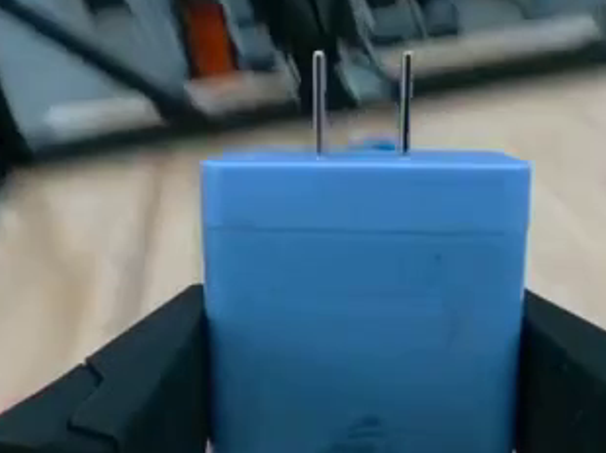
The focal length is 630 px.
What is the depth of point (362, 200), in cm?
8.0
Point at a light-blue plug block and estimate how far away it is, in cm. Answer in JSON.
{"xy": [366, 239], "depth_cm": 8.1}
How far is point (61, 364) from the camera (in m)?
0.426
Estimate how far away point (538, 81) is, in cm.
70.3
